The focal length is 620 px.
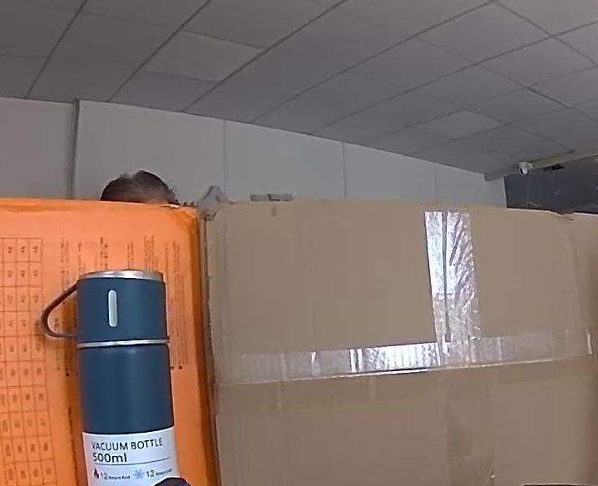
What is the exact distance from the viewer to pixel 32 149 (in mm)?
4020

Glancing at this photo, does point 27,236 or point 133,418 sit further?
point 27,236

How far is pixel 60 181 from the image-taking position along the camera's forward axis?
4.08 metres

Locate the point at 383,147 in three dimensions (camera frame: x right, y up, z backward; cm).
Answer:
(73.0, 85.7, -547.6)

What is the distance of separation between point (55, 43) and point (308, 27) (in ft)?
4.93

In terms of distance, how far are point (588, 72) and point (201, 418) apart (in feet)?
13.47

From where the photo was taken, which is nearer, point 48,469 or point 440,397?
point 48,469

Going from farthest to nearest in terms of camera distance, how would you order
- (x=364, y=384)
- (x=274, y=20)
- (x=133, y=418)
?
(x=274, y=20)
(x=364, y=384)
(x=133, y=418)

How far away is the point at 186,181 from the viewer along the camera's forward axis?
14.920 ft

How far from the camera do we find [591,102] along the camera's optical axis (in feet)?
14.07

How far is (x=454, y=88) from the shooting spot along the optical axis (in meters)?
4.25

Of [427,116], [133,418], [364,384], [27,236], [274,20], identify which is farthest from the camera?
[427,116]

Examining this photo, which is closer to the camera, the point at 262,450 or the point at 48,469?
the point at 48,469

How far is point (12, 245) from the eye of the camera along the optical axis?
1.431 ft

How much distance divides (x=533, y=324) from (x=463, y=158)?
541.1 centimetres

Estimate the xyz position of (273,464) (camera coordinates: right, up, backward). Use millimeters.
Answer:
(-23, -171, -464)

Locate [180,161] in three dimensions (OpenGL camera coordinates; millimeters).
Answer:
(-887, 616, -4538)

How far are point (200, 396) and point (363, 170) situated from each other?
500.7 cm

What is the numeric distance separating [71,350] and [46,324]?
3.4cm

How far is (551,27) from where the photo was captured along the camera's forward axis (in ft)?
10.82

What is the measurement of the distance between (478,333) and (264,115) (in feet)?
14.39

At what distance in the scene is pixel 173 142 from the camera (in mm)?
4541

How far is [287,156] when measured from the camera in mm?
5023
